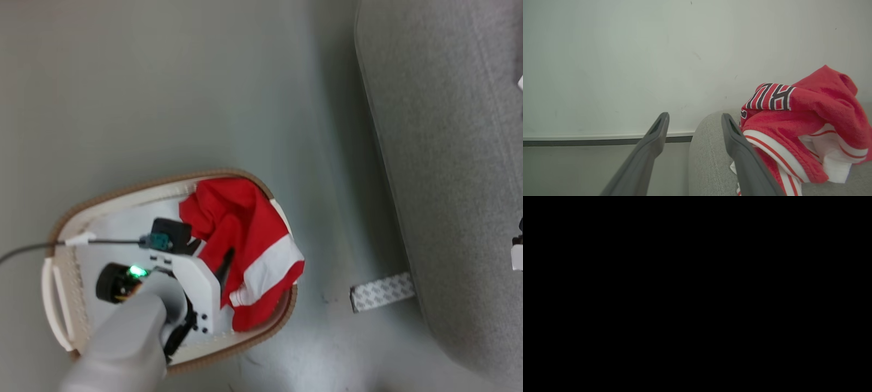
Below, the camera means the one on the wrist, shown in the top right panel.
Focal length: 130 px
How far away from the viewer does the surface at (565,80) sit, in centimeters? 49.8 cm
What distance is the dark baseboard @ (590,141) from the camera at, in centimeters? 65.6 cm
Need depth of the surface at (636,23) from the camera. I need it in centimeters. 42.6 cm
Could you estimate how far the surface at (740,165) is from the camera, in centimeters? 7.2 cm
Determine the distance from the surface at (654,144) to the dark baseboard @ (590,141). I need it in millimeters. 775 mm
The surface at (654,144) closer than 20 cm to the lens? Yes
